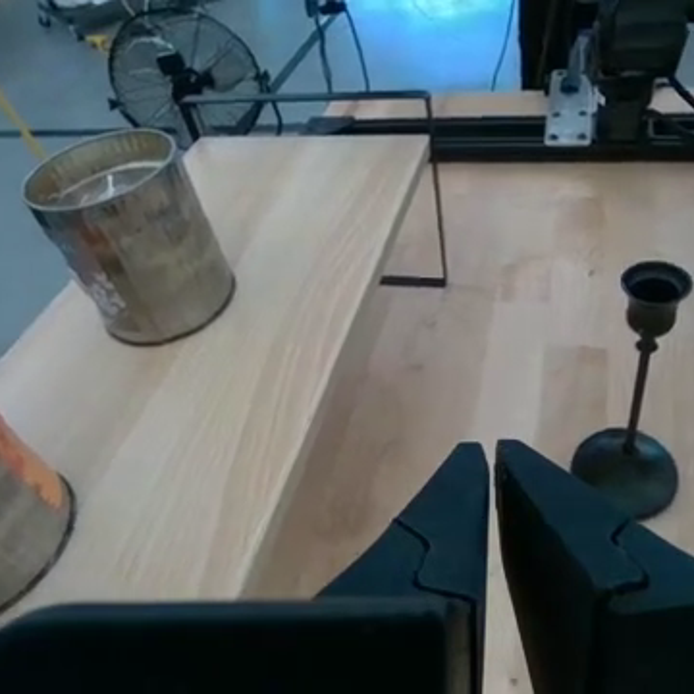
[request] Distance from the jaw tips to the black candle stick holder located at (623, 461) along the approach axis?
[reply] 0.263 m
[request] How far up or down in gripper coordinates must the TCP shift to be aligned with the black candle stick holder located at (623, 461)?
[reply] Down by 0.150 m
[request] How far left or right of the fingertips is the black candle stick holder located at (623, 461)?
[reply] Right by 0.119 m
